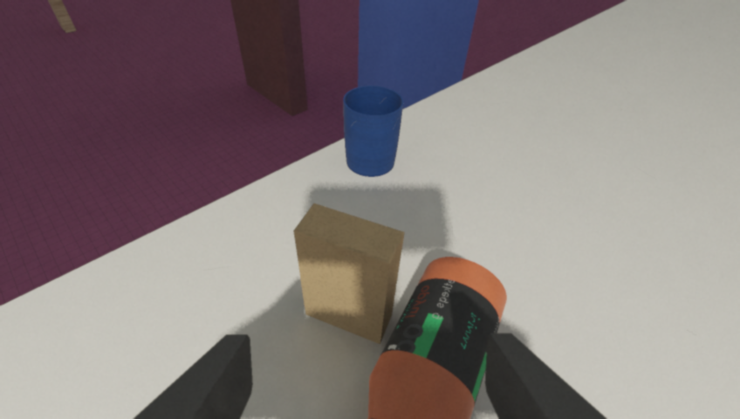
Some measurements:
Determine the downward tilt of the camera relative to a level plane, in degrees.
45°.
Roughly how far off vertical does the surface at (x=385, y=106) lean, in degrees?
1°.
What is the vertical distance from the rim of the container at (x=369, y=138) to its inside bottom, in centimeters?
5.1 cm.
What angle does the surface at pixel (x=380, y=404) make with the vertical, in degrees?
39°.
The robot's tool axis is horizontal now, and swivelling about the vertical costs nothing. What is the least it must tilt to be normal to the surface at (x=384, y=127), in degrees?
0°.
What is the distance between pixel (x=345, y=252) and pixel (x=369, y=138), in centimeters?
13.1 cm.
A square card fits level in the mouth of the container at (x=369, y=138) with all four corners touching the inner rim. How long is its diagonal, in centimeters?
4.1 cm.
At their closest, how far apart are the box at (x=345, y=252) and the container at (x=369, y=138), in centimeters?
10.4 cm.
